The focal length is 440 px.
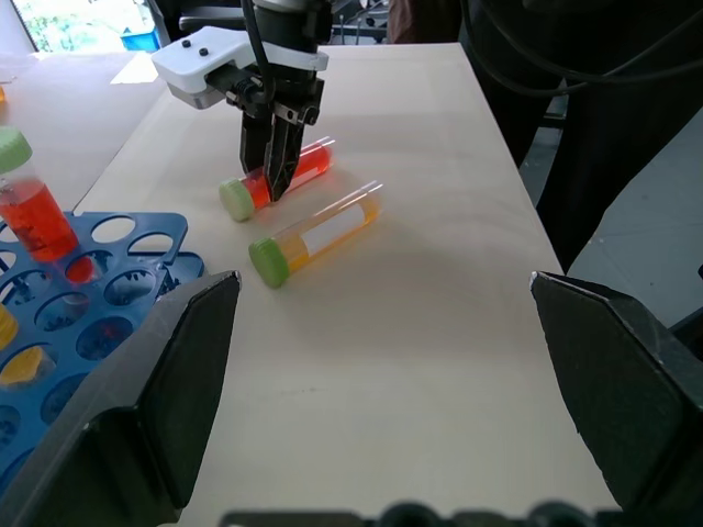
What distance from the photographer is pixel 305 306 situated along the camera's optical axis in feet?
0.97

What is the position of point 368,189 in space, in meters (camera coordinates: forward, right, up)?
(0.387, 0.015, 0.067)

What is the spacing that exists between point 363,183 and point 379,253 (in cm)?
9.3

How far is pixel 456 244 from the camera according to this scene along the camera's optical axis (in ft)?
1.10

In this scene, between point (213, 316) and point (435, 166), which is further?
point (435, 166)

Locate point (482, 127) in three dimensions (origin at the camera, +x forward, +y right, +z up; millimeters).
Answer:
(467, 142, 148)

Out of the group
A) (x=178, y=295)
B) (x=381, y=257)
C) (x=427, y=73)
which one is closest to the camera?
(x=178, y=295)

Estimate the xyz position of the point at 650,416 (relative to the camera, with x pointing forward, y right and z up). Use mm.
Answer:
(65, 45, -23)

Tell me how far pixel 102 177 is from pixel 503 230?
387 millimetres

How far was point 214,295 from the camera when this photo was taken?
86 mm

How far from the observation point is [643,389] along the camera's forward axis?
0.217 feet

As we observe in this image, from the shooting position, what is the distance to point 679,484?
0.06 metres

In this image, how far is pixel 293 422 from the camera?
0.788ft

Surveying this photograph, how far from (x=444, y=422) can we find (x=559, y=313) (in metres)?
0.16

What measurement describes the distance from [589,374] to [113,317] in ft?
0.70

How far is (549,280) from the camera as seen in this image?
0.309ft

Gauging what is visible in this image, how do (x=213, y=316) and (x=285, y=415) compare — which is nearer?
(x=213, y=316)

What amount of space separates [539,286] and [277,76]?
246 millimetres

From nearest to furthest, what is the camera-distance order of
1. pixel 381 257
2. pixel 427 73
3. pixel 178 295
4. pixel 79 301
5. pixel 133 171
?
pixel 178 295
pixel 79 301
pixel 381 257
pixel 133 171
pixel 427 73

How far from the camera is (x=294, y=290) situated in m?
0.31

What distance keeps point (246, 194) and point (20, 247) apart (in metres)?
0.16

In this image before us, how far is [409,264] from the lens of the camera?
32.1 cm

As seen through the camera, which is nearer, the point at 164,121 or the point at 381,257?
the point at 381,257
